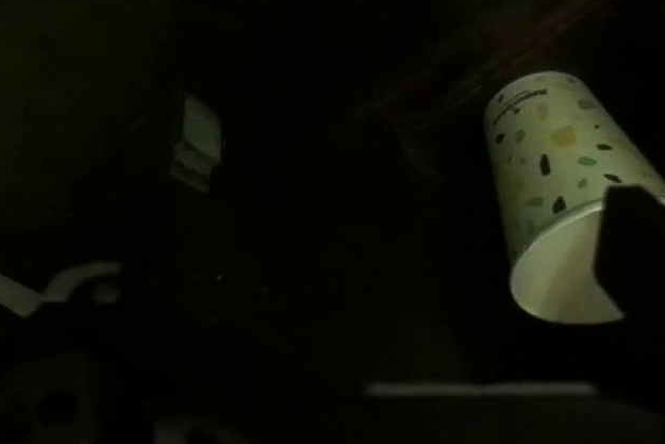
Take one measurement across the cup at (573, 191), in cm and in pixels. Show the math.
True size ≈ 7.8 cm
Edges: (507, 250), (630, 142)
Size in pixels = √((630 − 507)² + (250 − 142)²) = 164 px
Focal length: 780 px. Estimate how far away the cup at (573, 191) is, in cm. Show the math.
Depth = focal length × true size / size in pixels = 780 × 7.8 / 164 = 37.1 cm
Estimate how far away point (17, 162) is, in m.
0.480
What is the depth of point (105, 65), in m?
0.433
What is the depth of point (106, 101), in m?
0.451
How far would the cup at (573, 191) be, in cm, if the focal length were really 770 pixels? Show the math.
Depth = focal length × true size / size in pixels = 770 × 7.8 / 164 = 36.6 cm
